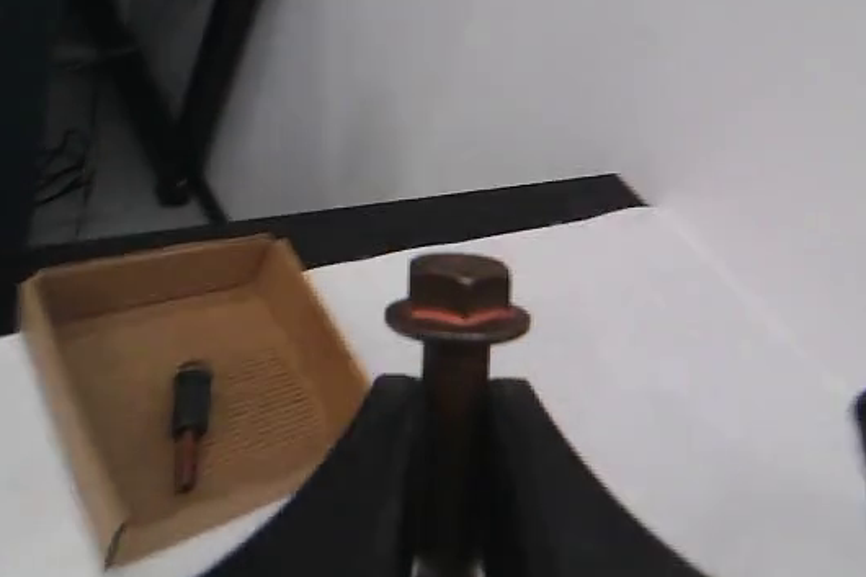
Would you mind estimating how wide the open cardboard box is? Reply in plain English. The span of the open cardboard box from edge to edge is 15.8 cm.
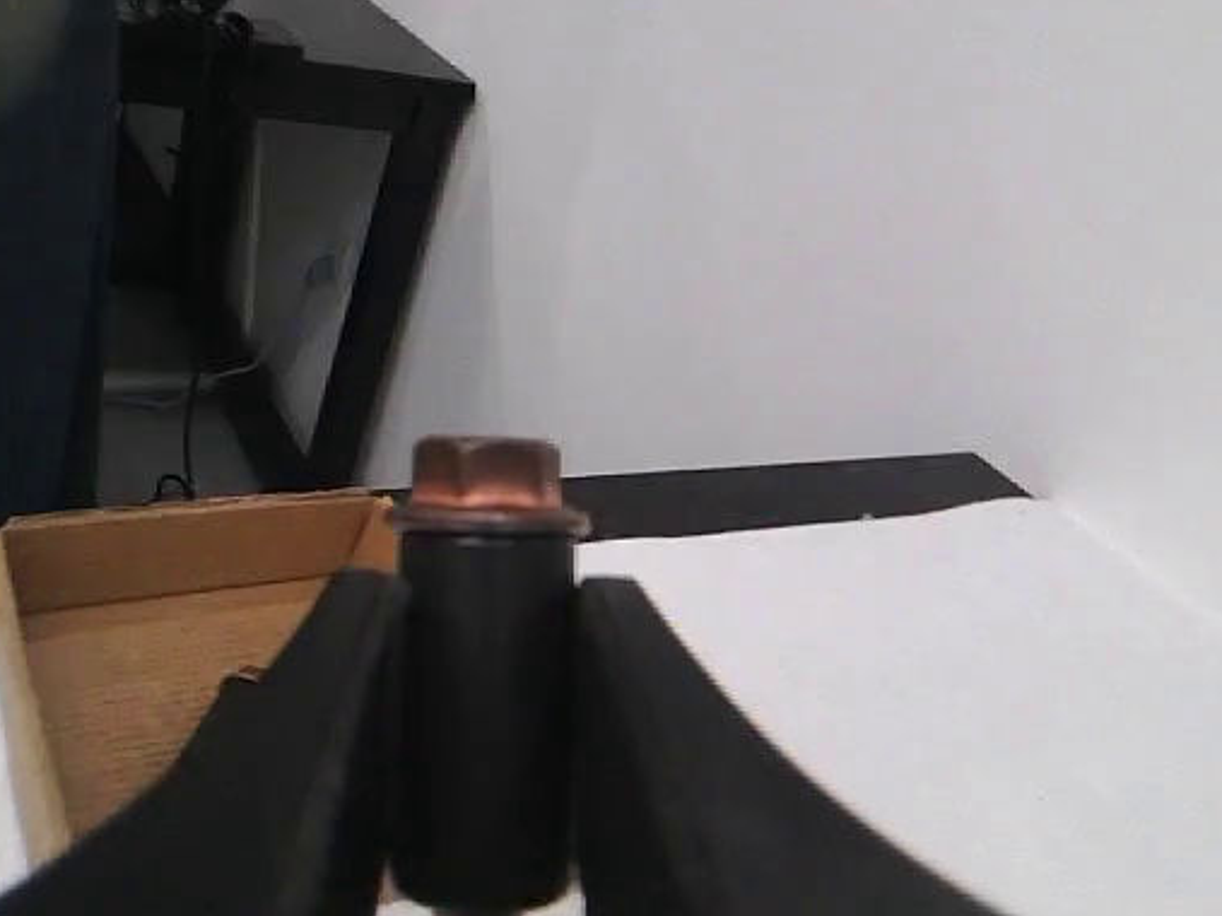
Would you mind estimating how wide the held sleeve is? Reply in plain English. The span of the held sleeve from edge to edge is 1.5 cm.
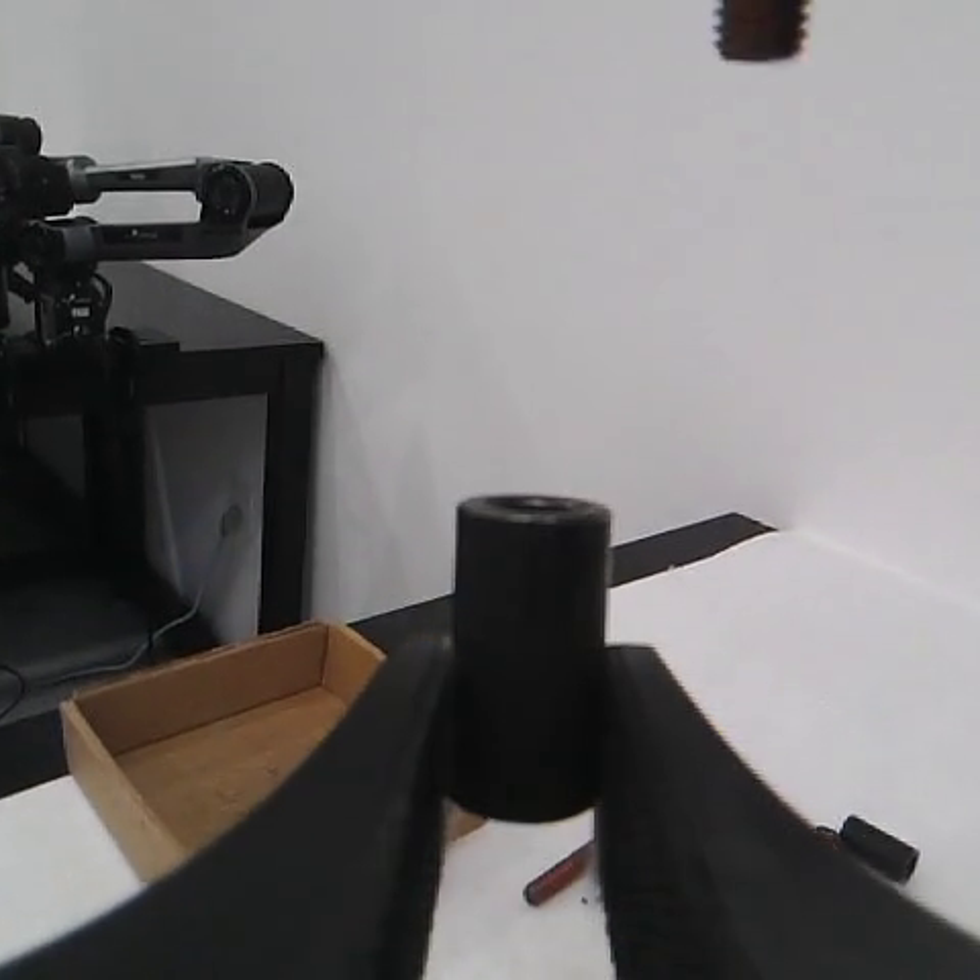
Would you mind estimating how wide the upright black sleeve is? Reply in plain English. The span of the upright black sleeve from edge to edge is 1.7 cm.
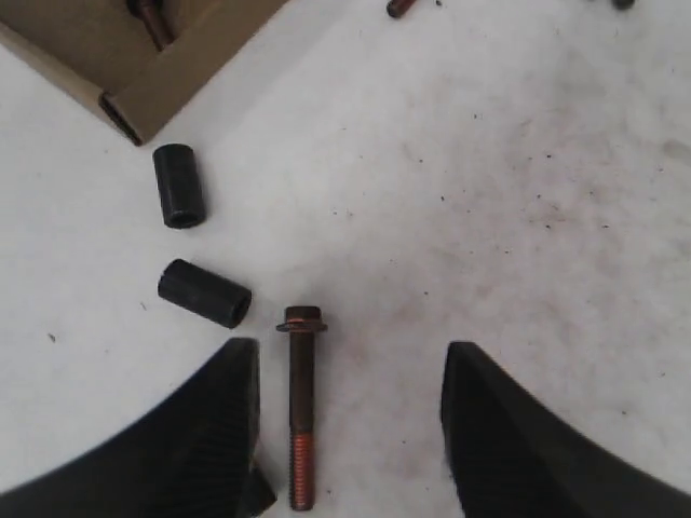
Would you mind estimating how wide the black sleeve is? Reply in plain English. The span of the black sleeve from edge to edge is 1.7 cm.
